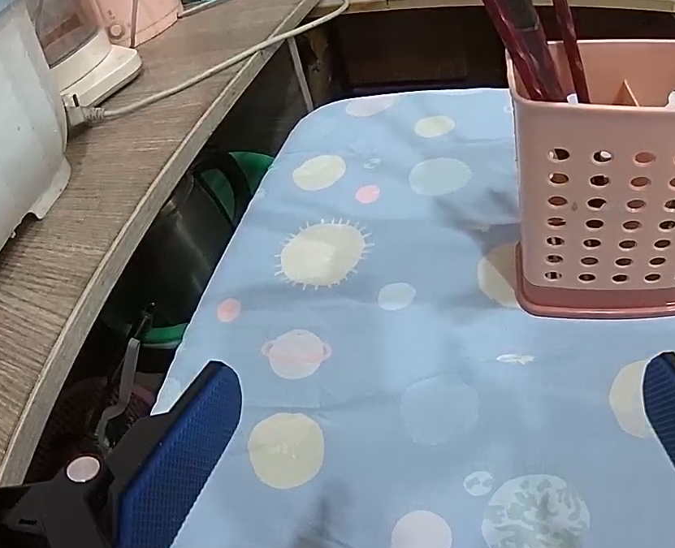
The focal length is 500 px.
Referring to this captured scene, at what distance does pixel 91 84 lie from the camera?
18.36 inches

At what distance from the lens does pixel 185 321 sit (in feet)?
1.952

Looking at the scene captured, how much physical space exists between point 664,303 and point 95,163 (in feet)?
1.477

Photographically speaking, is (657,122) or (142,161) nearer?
(657,122)

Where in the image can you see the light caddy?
[665,198]

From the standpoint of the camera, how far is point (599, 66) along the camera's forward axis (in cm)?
20.8

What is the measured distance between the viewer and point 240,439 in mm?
283

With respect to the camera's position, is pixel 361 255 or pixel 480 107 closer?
pixel 361 255

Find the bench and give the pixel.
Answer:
(355,337)

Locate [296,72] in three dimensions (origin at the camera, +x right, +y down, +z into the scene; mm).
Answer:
(-64, -277, 657)

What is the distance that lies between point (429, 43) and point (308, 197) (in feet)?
1.483

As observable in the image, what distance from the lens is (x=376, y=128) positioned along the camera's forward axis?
1.446 ft

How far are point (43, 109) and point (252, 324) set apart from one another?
0.234 meters

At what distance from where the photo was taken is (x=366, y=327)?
31.0 centimetres

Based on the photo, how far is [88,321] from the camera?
0.299m

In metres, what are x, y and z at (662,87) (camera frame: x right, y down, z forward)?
(0.167, -0.096, 0.206)

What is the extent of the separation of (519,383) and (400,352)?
7.2 centimetres

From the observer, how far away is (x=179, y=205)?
1.863ft

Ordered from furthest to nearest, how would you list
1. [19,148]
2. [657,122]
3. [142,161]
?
1. [142,161]
2. [19,148]
3. [657,122]
